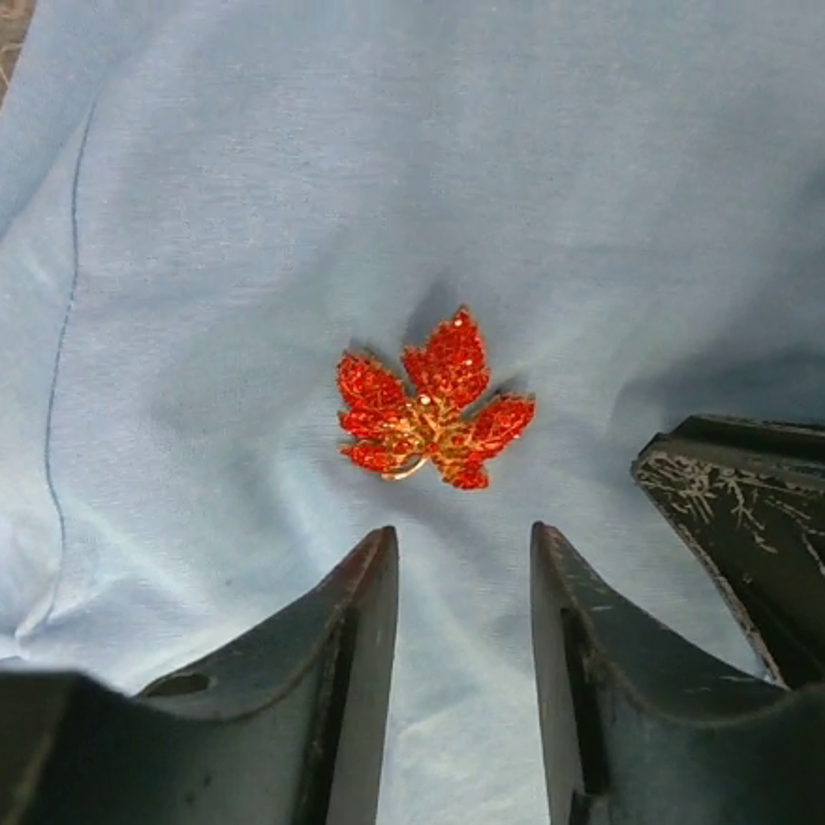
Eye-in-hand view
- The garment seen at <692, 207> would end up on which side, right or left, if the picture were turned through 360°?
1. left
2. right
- 2.
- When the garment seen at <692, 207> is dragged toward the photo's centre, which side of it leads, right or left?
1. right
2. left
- 2.
